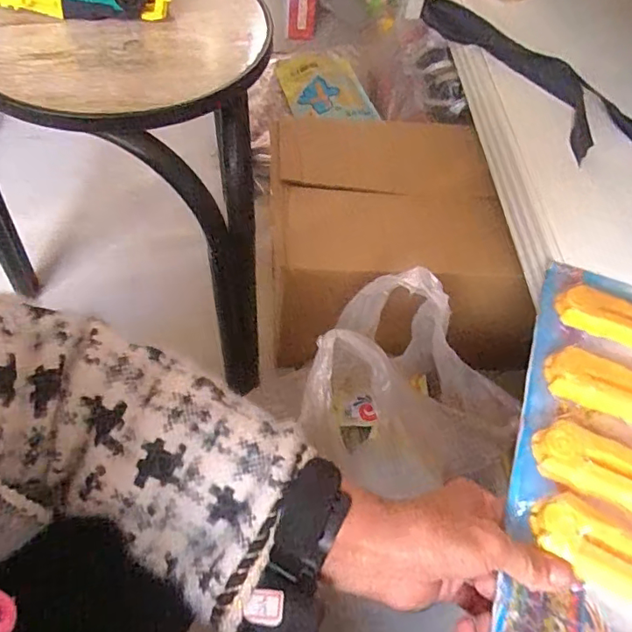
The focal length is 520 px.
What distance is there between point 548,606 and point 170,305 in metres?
0.688

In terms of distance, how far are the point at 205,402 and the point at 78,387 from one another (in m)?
0.071

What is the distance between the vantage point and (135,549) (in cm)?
31.1

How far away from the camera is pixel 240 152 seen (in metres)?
0.455

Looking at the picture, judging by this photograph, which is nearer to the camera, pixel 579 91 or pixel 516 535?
pixel 516 535

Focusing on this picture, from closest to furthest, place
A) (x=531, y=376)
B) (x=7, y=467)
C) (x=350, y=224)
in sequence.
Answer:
(x=7, y=467) → (x=531, y=376) → (x=350, y=224)

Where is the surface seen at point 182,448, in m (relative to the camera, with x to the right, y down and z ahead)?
(-0.075, 0.072, 0.300)

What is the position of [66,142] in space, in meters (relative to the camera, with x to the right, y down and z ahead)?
(-0.460, -0.320, 0.918)

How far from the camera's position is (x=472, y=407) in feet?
1.620

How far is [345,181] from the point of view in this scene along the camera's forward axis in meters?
0.643

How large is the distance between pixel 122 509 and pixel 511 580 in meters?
0.224

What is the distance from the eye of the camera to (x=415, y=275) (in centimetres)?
37.5

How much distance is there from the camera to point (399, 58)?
2.726 feet

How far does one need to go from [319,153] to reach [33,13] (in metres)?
0.355

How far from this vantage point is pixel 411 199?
25.77 inches

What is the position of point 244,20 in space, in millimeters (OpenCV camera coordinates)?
(-67, -279, 463)

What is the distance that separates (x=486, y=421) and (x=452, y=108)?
0.483 meters

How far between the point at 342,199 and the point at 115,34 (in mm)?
309

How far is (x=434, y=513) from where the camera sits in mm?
310

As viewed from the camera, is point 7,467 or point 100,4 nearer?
point 7,467

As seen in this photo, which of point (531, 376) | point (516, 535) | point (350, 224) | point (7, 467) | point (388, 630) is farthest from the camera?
point (350, 224)

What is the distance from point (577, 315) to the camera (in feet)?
1.395

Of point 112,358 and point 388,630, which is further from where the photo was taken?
point 388,630
